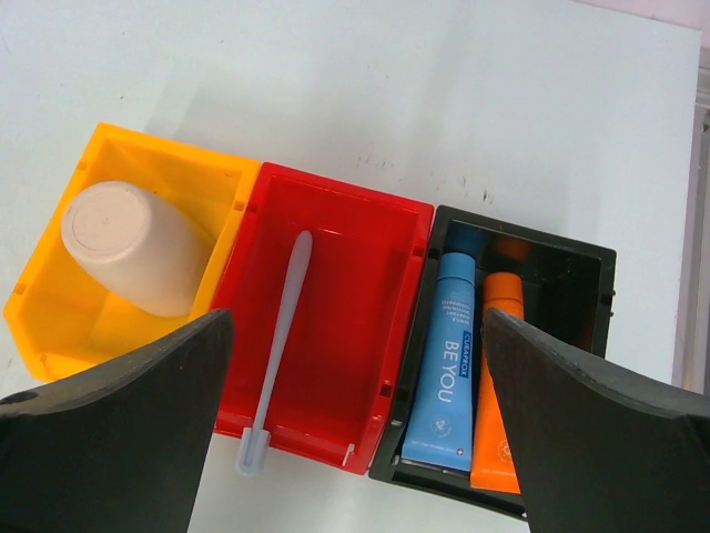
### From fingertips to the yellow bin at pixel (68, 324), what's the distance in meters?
0.262 m away.

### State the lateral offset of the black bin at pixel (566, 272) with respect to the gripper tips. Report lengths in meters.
0.148 m right.

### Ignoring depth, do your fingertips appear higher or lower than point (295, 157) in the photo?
The fingertips are lower in the photo.

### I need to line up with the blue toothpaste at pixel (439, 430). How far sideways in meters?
0.053 m right, approximately.

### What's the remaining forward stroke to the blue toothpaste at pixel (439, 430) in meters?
It's 0.014 m.

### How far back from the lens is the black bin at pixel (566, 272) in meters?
The black bin at pixel (566, 272) sits about 0.307 m away.

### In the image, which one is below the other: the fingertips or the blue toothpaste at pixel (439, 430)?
In the image, the blue toothpaste at pixel (439, 430) is below the fingertips.

